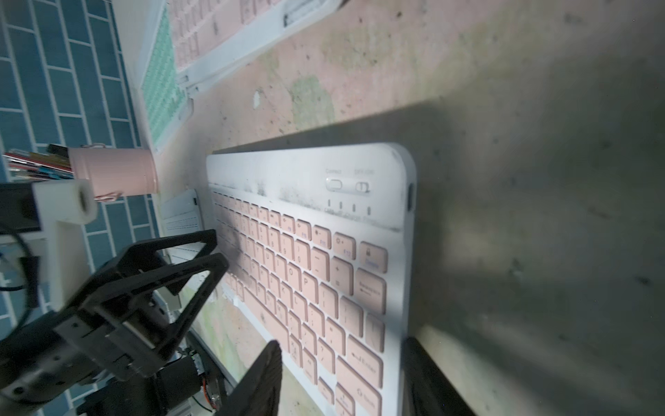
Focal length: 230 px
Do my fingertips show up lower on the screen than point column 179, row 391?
No.

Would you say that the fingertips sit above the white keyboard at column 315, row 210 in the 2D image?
No.

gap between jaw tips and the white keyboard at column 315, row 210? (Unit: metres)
The fingertips are 0.060 m from the white keyboard at column 315, row 210.

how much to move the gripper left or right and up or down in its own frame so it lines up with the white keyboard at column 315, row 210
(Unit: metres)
The in-plane displacement from the gripper axis to the white keyboard at column 315, row 210 amounts to 0.011 m to the left and 0.036 m up.

